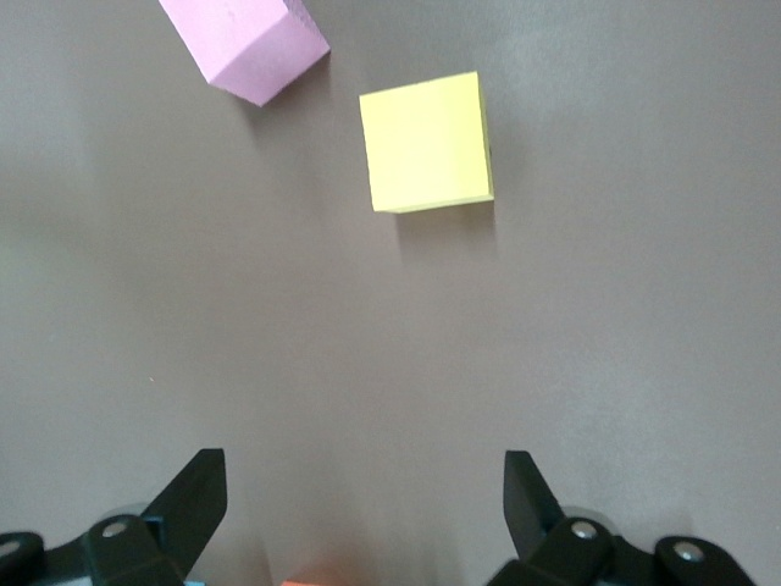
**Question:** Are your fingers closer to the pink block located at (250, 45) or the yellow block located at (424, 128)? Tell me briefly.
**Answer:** The nearer one: the yellow block.

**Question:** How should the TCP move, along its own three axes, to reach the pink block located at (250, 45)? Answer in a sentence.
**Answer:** It's 7.0 cm to the left, 19.3 cm up and 11.4 cm forward in the gripper's frame.

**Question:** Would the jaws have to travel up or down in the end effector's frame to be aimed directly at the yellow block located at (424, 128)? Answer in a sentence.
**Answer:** Move up.

